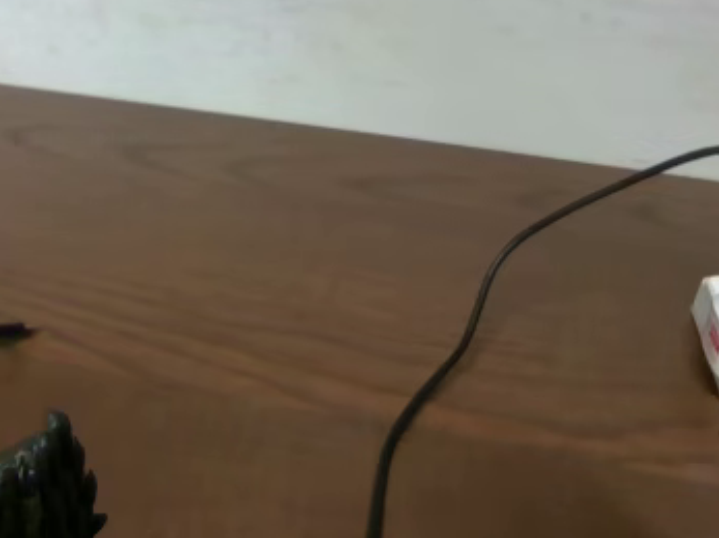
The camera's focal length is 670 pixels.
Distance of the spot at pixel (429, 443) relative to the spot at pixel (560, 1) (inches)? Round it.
15in

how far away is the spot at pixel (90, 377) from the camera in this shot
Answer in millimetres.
353mm

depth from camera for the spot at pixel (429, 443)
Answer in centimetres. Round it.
32cm

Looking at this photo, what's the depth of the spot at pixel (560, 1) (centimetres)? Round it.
53cm

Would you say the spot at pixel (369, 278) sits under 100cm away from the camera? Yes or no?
yes

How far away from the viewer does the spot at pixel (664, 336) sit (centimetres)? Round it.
39cm

